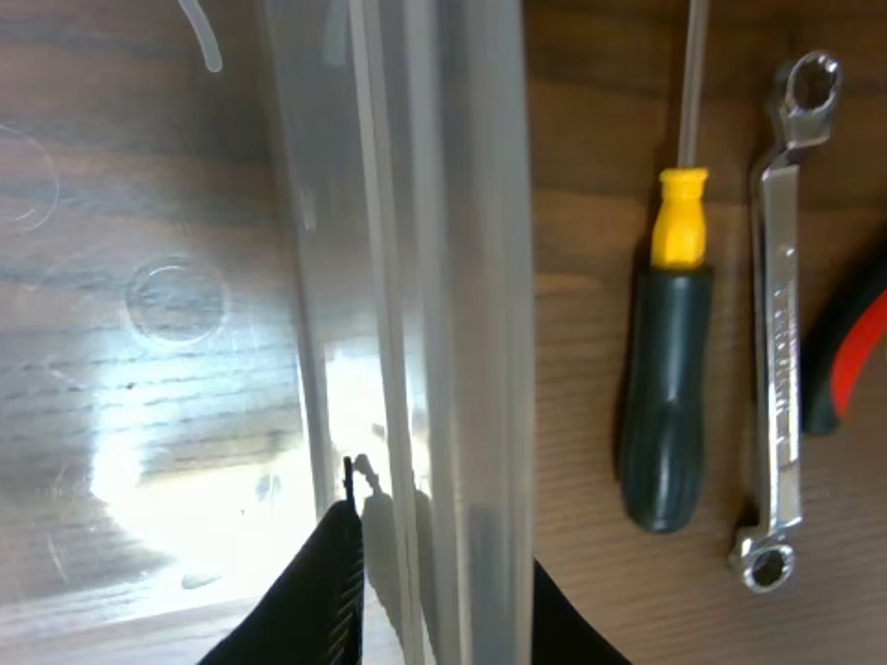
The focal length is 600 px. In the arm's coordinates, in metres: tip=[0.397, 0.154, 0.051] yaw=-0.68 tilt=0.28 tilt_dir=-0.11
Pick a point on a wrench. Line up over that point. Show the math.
Wrench: pixel (812, 76)
Where the gripper would land: (354, 404)
Error right in the image ≈ 0.114 m
Error up in the image ≈ 0.080 m
Image right, in the arm's axes = (cos(yaw), sin(yaw)) = (cos(-0.68), sin(-0.68)) = (0.778, -0.629)
Image up, in the arm's axes = (-sin(yaw), cos(yaw)) = (0.629, 0.778)
Move = error right · image right + error up · image up = 0.114 · (0.778, -0.629) + 0.080 · (0.629, 0.778) = (0.139, -0.009) m
Goal = tip + move = (0.397, 0.154) + (0.139, -0.009) = (0.536, 0.145) m
Distance to move = √(0.139² + (-0.009)²) = 0.139 m
Lined up before the move (within 0.02 m)? 0.139 ≥ 0.02, so no
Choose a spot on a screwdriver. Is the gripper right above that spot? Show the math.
Screwdriver: pixel (660, 451)
Where the gripper would land: (354, 404)
Error right in the image ≈ 0.079 m
Error up in the image ≈ -0.013 m
Image right, in the arm's axes = (cos(yaw), sin(yaw)) = (cos(-0.68), sin(-0.68)) = (0.778, -0.629)
Image up, in the arm's axes = (-sin(yaw), cos(yaw)) = (0.629, 0.778)
Move = error right · image right + error up · image up = 0.079 · (0.778, -0.629) + (-0.013) · (0.629, 0.778) = (0.053, -0.060) m
Goal = tip + move = (0.397, 0.154) + (0.053, -0.060) = (0.450, 0.094) m
Distance to move = √(0.053² + (-0.060)²) = 0.080 m
Lined up (within 0.02 m)? 0.080 ≥ 0.02, so no
